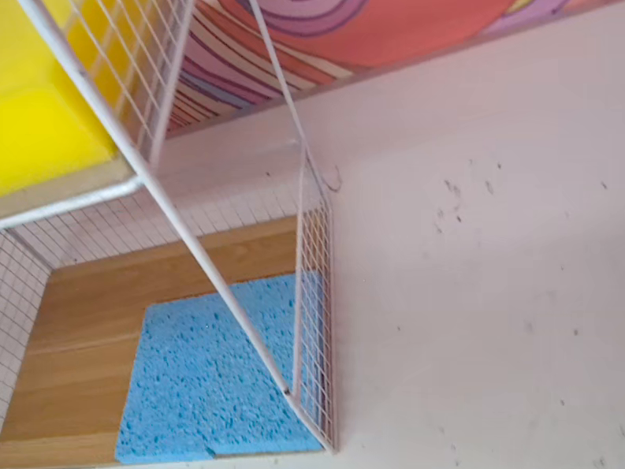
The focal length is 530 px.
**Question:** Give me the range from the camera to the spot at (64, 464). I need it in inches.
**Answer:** About 15.0 inches.

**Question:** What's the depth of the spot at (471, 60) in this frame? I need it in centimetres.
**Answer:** About 52.3 centimetres from the camera.

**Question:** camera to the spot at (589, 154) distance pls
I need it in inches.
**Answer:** 16.7 inches, roughly.

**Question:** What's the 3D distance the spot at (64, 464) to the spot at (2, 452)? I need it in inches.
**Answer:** Best guess: 2.6 inches.

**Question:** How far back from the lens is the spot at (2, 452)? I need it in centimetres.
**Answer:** I'd say 40.2 centimetres.

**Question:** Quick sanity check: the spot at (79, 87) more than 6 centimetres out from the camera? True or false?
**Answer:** true

